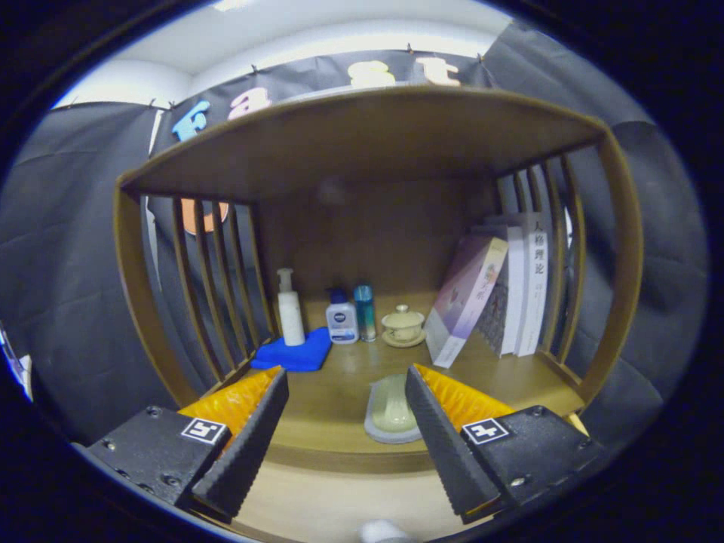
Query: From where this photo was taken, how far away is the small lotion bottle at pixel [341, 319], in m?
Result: 0.479 m
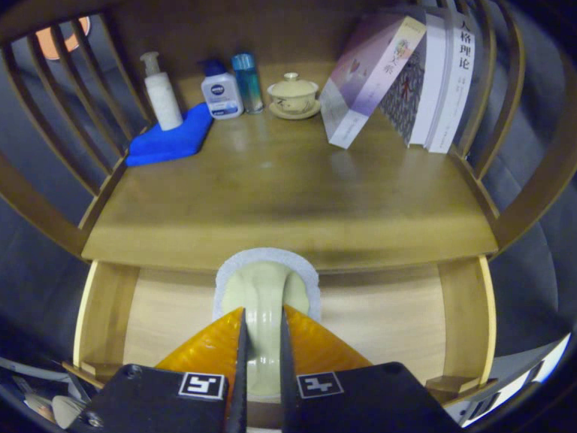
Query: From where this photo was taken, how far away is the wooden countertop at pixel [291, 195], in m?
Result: 0.275 m
